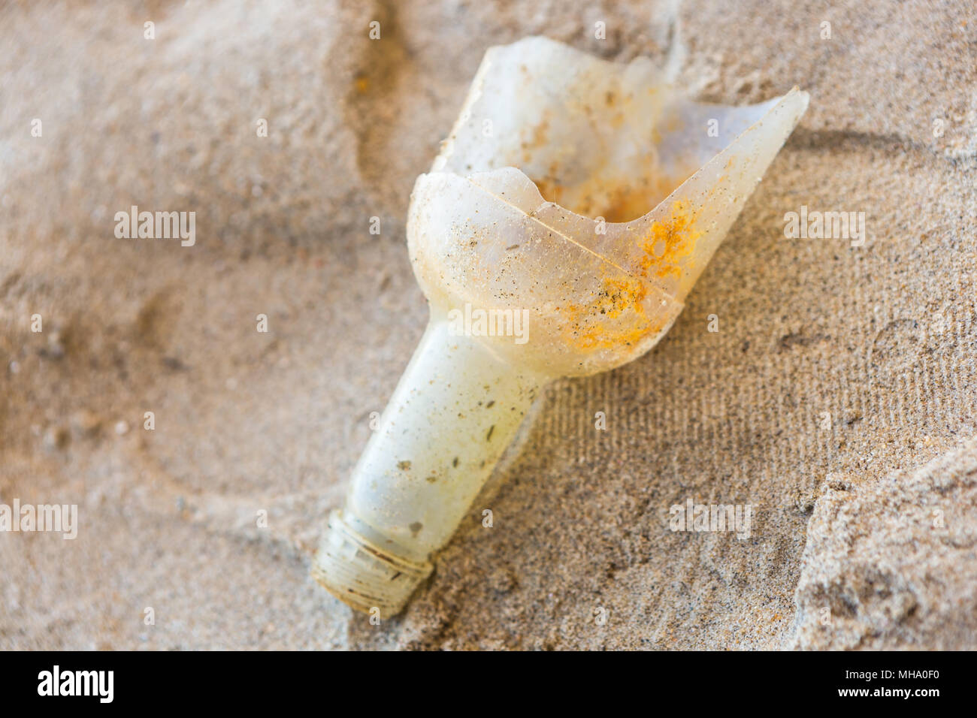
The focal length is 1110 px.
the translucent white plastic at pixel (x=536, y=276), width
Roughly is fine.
Maybe 3 in.
